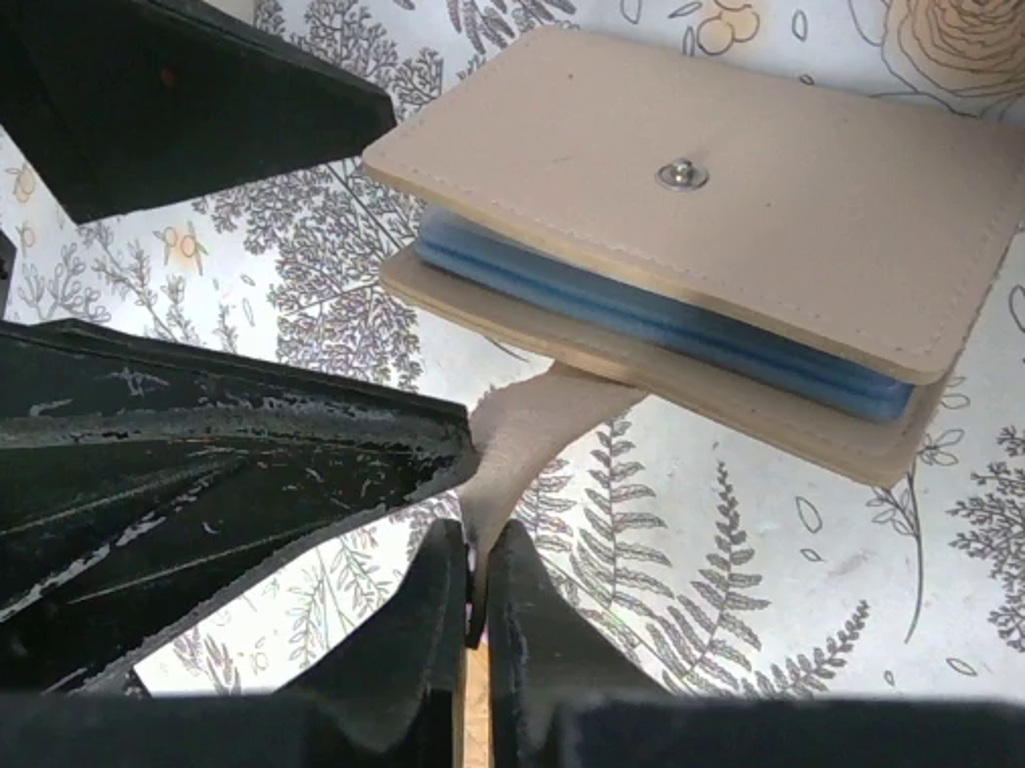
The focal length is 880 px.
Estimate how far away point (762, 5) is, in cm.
18.3
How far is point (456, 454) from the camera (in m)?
0.135
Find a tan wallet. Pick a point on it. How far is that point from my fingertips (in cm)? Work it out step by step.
Where the fingertips would meet: at (479, 535), depth ≈ 14.9 cm
Tan wallet: at (837, 240), depth ≈ 13.7 cm
Ahead = object depth - fingertip depth = 13.7 - 14.9 = -1.2 cm
Right of the fingertips ≈ 5.6 cm
Down from the fingertips ≈ -4.8 cm
Distance = √(ahead² + right² + down²) = √((-1.2)² + 5.6² + (-4.8)²) = 7.5 cm
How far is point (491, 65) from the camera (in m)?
0.179
